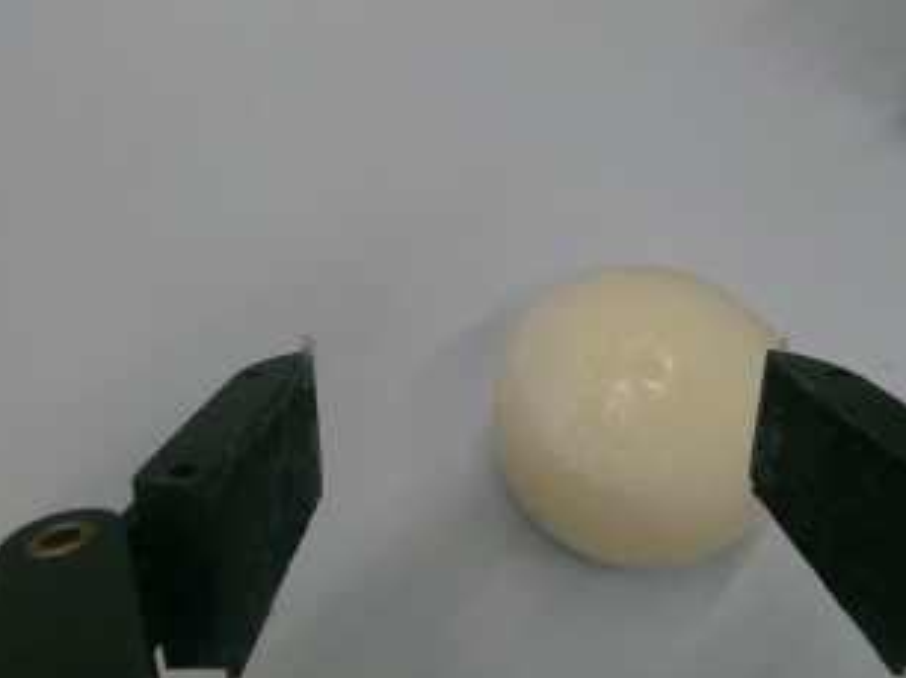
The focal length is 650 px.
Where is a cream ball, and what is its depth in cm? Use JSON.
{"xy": [638, 410], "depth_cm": 12.9}
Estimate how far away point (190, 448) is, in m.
0.072
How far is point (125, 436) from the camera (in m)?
0.160
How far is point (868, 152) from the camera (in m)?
0.227
